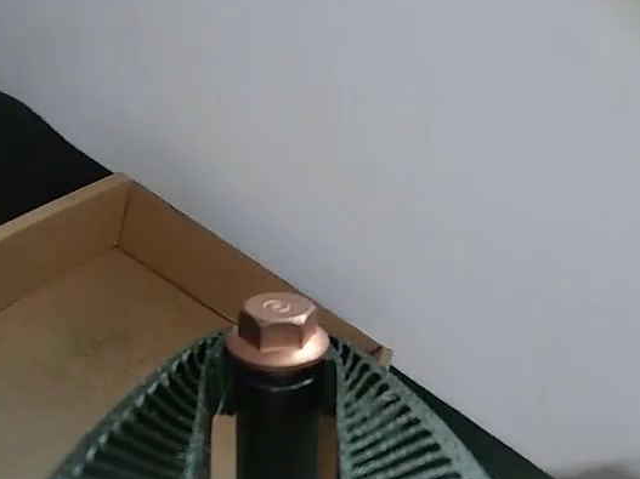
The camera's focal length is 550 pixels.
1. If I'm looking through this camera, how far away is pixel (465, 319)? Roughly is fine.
0.30 m
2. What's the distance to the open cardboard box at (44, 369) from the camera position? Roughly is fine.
0.25 m
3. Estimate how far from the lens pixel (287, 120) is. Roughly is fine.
0.29 m
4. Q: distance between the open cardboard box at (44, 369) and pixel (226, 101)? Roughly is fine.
0.16 m
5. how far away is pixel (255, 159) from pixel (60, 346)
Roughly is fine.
0.14 m
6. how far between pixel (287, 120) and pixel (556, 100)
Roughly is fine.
0.13 m
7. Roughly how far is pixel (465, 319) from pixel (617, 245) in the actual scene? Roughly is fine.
0.08 m
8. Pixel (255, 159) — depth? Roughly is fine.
0.31 m
